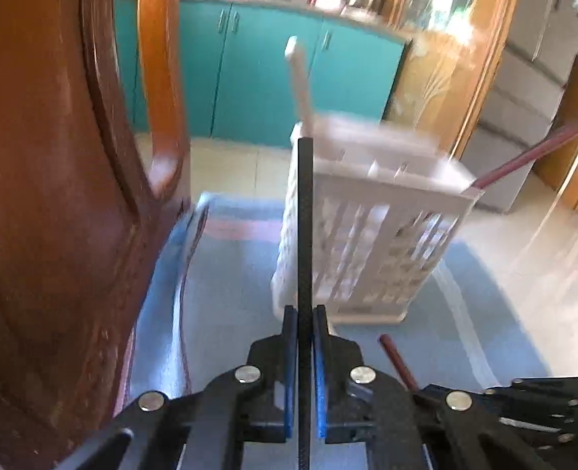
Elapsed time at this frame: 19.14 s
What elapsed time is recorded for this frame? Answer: 19.14 s
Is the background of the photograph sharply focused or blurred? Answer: The background is somewhat blurred.
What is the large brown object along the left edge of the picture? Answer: It appears to be part of a wooden chair.
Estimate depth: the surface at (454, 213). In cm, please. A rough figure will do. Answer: 20 cm.
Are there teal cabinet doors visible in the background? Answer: Yes, there are.
